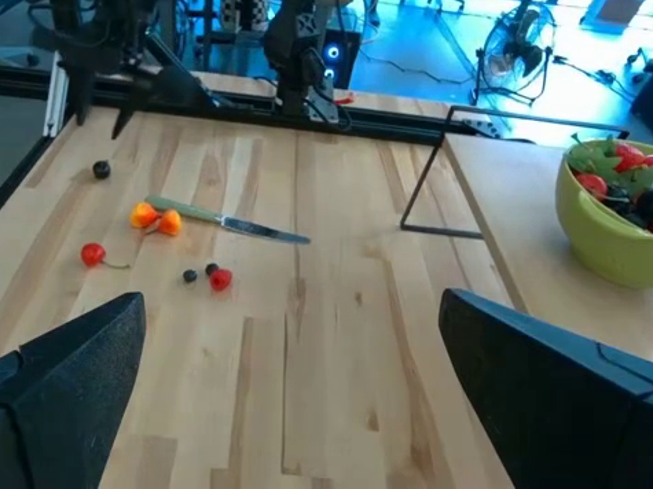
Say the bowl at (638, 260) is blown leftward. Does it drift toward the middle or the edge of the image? the middle
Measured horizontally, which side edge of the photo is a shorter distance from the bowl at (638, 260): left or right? right
